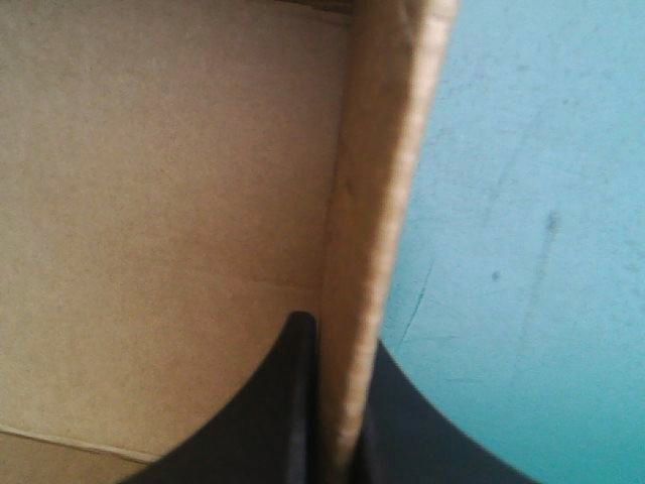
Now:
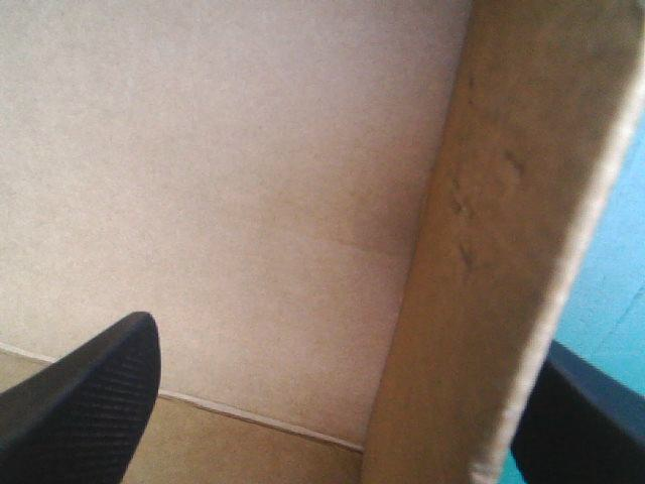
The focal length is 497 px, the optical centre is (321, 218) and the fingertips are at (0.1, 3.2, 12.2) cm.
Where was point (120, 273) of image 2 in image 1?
[33, 326]
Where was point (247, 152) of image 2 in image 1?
[151, 196]
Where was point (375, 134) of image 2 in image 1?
[277, 170]
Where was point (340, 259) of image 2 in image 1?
[255, 296]
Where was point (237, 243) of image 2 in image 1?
[150, 287]
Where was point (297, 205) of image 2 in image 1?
[208, 244]
